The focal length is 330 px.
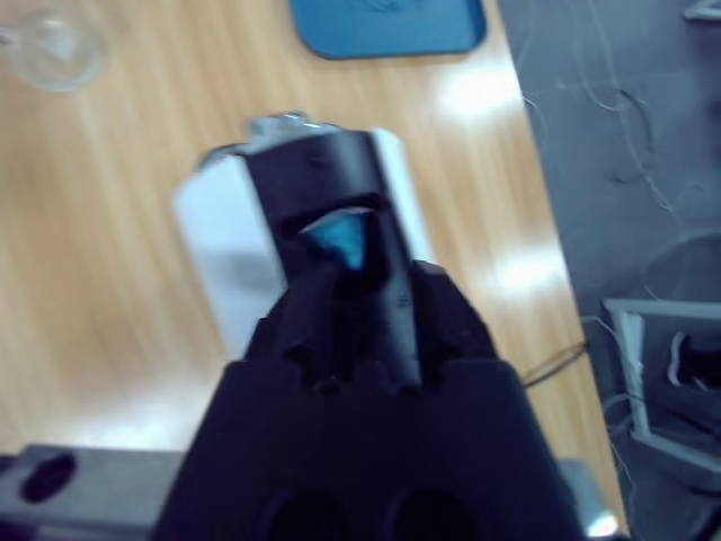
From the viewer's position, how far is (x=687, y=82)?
189.8cm

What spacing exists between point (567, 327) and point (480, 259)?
6.80 inches

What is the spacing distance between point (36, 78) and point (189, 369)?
0.872ft

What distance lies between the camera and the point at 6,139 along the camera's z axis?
24.6 cm

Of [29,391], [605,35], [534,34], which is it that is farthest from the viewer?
[605,35]

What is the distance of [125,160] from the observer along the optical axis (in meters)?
0.28

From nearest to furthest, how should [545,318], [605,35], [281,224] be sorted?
[281,224] → [545,318] → [605,35]

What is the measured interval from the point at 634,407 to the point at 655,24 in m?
2.10

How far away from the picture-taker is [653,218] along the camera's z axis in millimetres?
1760

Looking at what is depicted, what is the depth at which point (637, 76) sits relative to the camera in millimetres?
1714

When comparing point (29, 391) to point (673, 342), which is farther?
point (673, 342)

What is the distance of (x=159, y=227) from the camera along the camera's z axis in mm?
286

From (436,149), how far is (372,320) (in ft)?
1.05

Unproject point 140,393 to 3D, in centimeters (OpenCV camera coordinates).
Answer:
(-19.2, 9.1, 28.0)

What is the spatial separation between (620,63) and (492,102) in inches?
75.13

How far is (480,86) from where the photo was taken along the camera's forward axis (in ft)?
1.34

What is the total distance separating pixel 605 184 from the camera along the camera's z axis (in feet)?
5.32

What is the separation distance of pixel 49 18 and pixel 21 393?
0.995 feet

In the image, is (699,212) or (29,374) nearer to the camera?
(29,374)

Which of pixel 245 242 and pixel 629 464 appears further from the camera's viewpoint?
pixel 629 464

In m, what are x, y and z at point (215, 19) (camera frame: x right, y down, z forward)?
(-0.141, -0.244, 0.302)

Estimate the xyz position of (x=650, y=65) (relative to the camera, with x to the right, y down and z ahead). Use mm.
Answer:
(1532, -1197, 1760)

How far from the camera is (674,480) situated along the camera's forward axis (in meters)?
1.82
